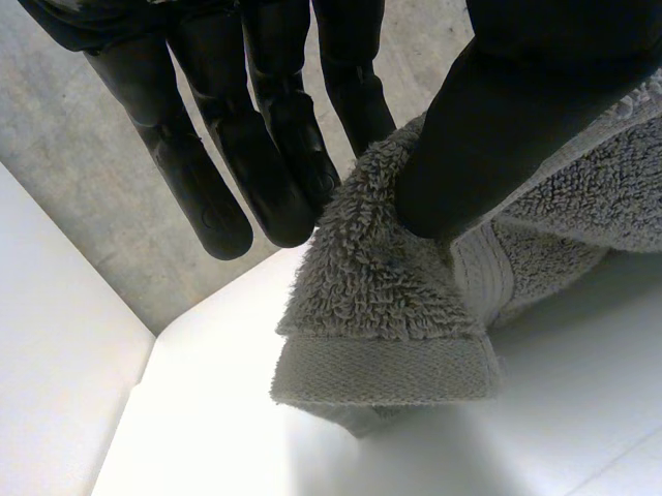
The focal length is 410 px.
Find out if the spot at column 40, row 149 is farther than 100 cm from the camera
no
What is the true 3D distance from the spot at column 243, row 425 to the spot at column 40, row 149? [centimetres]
about 49.6 cm
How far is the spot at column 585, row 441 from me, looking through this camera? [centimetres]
about 17.0 cm
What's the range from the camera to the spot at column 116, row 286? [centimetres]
about 62.0 cm
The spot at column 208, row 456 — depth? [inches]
about 11.7 in
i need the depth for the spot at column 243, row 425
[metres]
about 0.304 m
